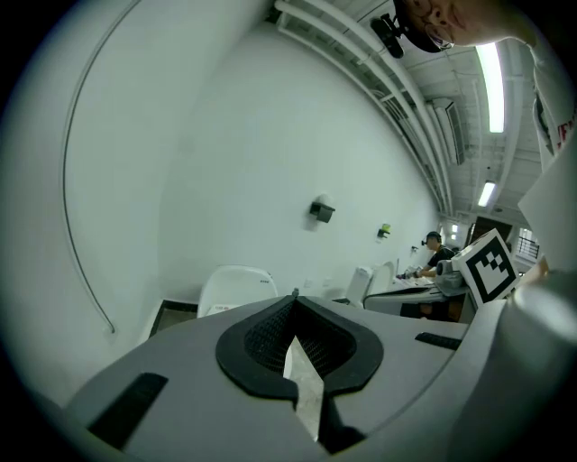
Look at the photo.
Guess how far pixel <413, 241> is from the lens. Approx. 2400 millimetres.
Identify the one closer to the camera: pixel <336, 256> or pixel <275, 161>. Pixel <275, 161>.
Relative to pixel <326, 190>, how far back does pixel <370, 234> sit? Approx. 437 millimetres.
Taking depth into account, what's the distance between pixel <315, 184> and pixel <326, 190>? Approx. 130 millimetres.
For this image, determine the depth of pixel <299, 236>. Approx. 1115 millimetres.
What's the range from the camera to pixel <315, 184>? Approx. 1053 millimetres.
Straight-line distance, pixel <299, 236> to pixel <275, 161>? Approx. 609 millimetres.
